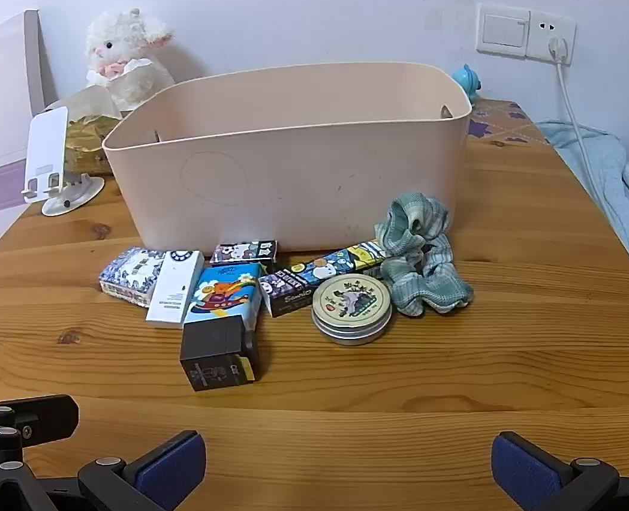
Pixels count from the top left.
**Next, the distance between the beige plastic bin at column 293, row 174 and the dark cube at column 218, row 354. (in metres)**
0.139m.

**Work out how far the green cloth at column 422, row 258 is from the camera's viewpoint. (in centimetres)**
31.4cm.

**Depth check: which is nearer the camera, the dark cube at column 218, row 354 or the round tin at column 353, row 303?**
The dark cube.

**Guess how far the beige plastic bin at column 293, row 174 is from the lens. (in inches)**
12.6in.

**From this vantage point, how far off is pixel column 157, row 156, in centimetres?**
31.7cm.

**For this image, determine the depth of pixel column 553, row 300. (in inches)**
12.0in.

